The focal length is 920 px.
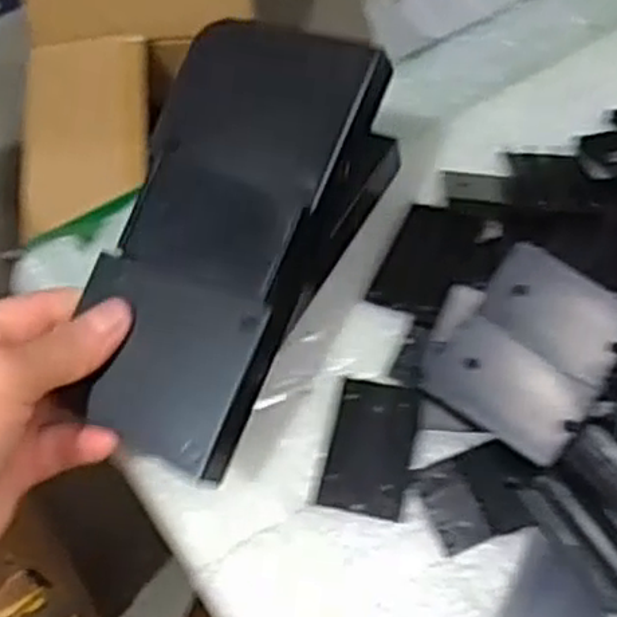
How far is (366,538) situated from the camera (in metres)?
0.347

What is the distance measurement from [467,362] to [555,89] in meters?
0.164

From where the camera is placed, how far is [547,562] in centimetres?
33.9

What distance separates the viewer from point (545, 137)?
42.3 cm

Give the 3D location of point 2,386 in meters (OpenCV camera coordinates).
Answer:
(-0.099, 0.026, 0.293)

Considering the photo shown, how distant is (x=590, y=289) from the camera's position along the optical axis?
359 mm

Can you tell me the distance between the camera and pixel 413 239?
15.77 inches

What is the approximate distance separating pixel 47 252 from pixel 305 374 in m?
0.127

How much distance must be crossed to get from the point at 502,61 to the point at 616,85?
5.6 centimetres

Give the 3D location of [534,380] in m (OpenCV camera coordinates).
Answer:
(0.086, 0.028, 0.352)

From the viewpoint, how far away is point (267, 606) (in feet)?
1.092

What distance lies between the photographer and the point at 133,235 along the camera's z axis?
33.2 cm

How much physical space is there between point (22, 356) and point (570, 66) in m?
0.299

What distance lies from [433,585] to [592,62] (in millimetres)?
267

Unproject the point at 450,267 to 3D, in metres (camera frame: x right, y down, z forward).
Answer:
(0.060, -0.017, 0.393)

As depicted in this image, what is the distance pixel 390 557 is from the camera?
13.55 inches

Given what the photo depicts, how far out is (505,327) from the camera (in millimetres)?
361
